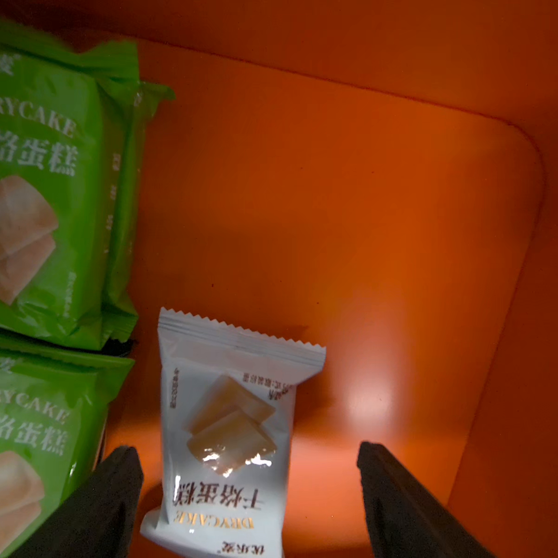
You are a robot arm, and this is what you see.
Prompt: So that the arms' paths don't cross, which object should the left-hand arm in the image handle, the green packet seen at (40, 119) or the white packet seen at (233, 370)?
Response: The green packet

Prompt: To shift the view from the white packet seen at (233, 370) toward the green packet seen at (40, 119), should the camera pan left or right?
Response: Left

